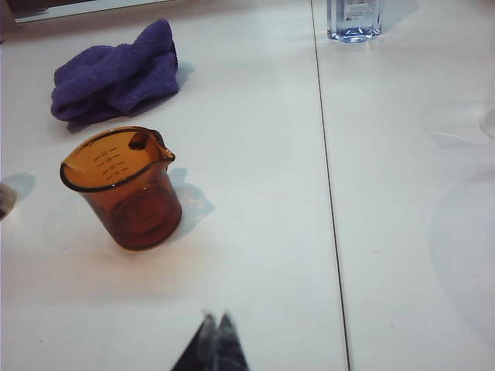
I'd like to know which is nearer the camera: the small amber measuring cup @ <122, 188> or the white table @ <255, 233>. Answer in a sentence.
When the small amber measuring cup @ <122, 188> and the white table @ <255, 233> are compared by distance to the camera, the closer is the small amber measuring cup.

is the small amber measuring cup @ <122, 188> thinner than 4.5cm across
No

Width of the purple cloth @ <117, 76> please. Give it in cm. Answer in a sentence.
Measured across, the purple cloth @ <117, 76> comes to 13.4cm.

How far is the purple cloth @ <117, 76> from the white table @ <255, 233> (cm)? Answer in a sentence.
The purple cloth @ <117, 76> and the white table @ <255, 233> sit about 22.1cm from each other.

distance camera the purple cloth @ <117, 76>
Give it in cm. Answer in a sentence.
The camera sees the purple cloth @ <117, 76> at a depth of 34.2cm.

